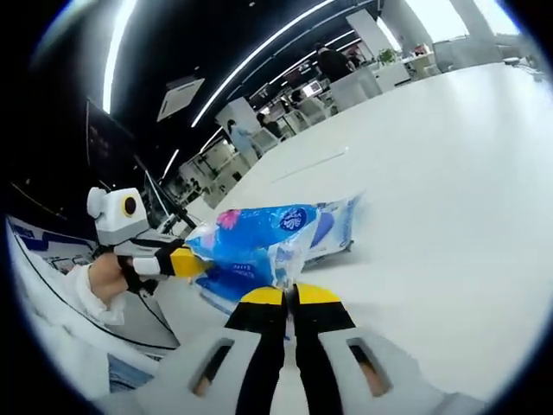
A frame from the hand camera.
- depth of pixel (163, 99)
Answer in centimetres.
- I'd estimate 234.3 centimetres.
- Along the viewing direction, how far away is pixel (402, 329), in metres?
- Pixel (402, 329) sits about 0.107 metres away.
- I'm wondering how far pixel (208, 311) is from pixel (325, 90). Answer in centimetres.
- ~376.9 centimetres
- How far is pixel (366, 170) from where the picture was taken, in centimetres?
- That's 33.8 centimetres.
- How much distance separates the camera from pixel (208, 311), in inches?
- 11.3 inches.
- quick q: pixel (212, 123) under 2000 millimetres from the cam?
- Nope
